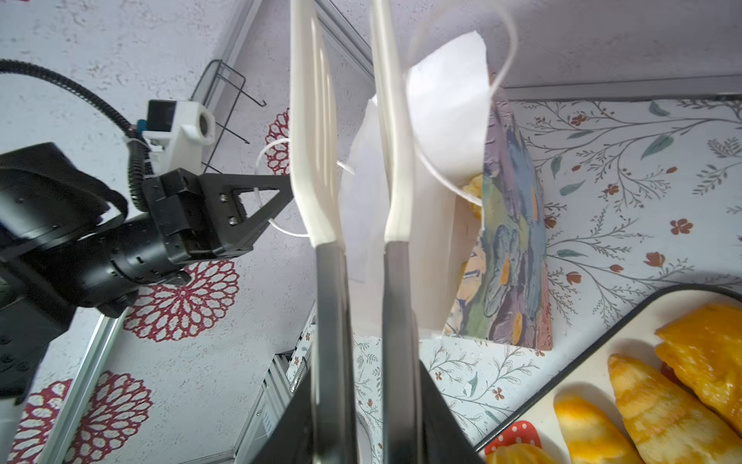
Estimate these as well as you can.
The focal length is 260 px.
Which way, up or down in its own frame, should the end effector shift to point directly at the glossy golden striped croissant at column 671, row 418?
down

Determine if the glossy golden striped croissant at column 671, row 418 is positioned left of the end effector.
no

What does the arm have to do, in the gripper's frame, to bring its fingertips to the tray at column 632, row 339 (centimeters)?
27.5 centimeters to the right, 13.1 centimeters down, 13.3 centimeters forward

